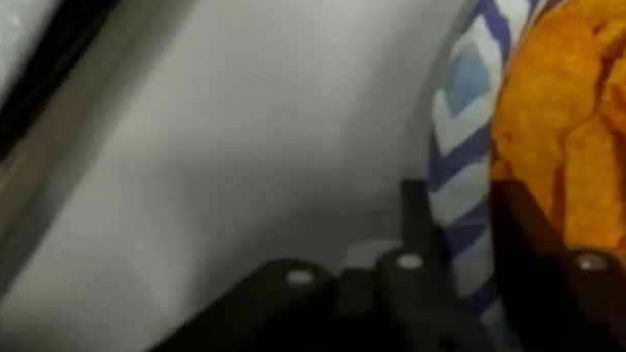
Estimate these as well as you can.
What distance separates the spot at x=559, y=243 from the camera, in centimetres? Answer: 13.7 cm.
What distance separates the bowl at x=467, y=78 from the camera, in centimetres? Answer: 13.6 cm.
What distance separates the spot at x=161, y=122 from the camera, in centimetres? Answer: 16.4 cm.
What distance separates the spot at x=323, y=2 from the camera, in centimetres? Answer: 17.1 cm.
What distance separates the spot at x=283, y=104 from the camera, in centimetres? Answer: 16.8 cm.
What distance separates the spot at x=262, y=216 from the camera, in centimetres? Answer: 16.8 cm.
